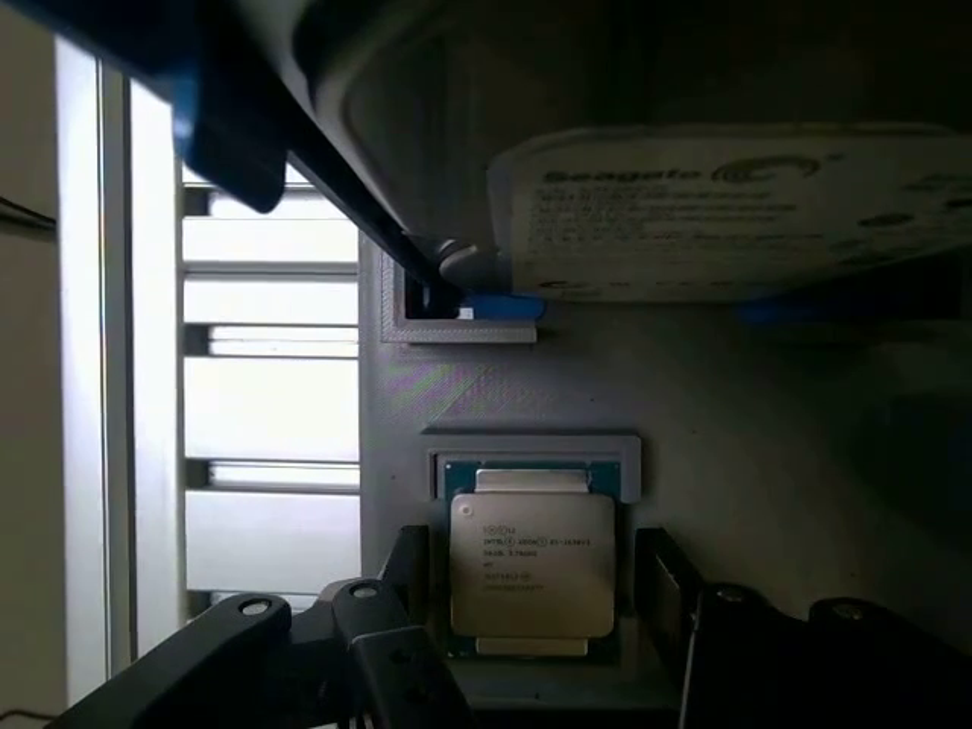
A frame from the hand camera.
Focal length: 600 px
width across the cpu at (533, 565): 4.2 centimetres
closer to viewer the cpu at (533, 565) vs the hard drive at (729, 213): the hard drive
